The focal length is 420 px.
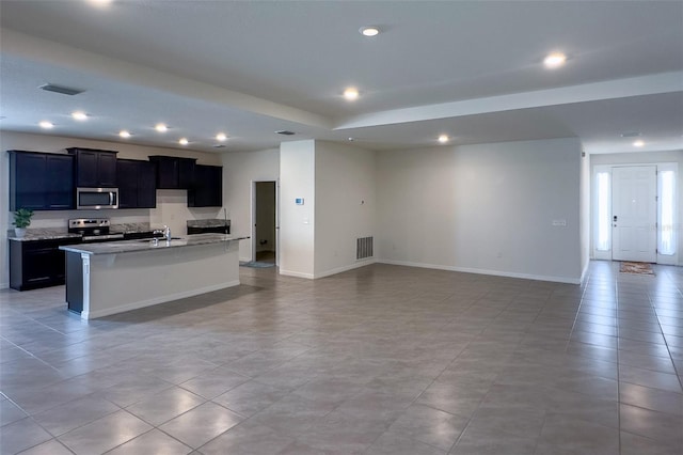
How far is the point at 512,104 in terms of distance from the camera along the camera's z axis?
17.2 feet

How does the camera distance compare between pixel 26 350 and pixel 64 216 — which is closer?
pixel 26 350

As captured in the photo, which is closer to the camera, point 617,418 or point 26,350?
point 617,418

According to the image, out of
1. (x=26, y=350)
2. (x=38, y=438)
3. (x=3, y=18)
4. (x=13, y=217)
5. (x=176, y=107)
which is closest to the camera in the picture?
(x=38, y=438)

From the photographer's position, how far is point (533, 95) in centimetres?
512

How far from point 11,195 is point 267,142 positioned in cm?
446

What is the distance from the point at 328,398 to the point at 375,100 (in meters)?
3.90

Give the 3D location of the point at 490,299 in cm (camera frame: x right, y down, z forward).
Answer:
(225, 109, 629)

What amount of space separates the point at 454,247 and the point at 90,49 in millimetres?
7230

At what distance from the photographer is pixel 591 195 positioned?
10.5 m

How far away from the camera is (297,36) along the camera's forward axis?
3436mm

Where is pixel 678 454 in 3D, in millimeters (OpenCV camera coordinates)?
(1962, 1322, 2424)

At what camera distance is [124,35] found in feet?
11.2

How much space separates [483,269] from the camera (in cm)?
852

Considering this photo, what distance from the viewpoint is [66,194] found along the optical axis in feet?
24.8

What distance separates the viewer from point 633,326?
4953mm

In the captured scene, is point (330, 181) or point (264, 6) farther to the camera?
point (330, 181)

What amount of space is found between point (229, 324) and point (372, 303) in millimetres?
2073

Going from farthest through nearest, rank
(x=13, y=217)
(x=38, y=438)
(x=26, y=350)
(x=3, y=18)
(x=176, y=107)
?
(x=13, y=217) → (x=176, y=107) → (x=26, y=350) → (x=3, y=18) → (x=38, y=438)

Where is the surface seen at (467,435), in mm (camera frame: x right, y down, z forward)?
(803, 1318, 2641)

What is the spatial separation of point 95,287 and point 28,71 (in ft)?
8.79

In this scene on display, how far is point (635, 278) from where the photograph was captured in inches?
316

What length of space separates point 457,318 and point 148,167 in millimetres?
7035
